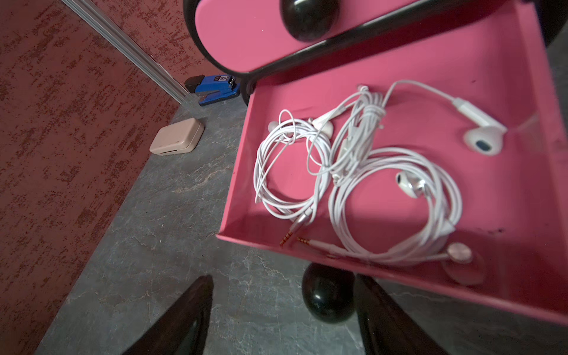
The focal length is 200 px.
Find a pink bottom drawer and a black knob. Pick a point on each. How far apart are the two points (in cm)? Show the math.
Pink bottom drawer: pixel (484, 62), depth ~ 11.0 cm
Black knob: pixel (308, 16), depth ~ 9.1 cm
Difference across the image ~ 10.0 cm
Depth difference = 11.0 - 9.1 = 1.9 cm
Straight-line distance = sqrt(difference across the image**2 + depth difference**2) = sqrt(10.0**2 + 1.9**2) = 10.2 cm
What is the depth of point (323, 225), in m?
0.14
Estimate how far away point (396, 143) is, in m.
0.13
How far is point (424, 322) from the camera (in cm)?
13.6
